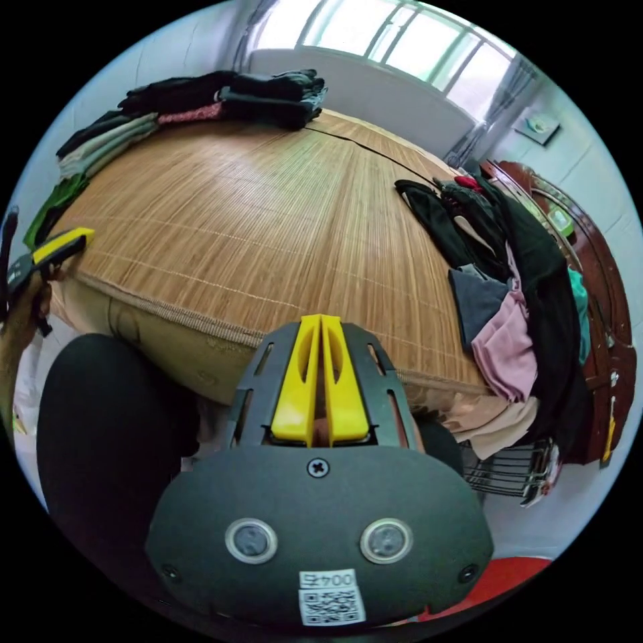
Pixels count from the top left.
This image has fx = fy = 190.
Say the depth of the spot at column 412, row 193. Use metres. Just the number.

0.36

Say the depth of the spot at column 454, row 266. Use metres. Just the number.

0.32

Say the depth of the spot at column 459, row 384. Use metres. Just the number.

0.22

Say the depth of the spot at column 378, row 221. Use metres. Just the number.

0.30

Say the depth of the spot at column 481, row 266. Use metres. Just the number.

0.36

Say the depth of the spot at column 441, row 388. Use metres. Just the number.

0.21

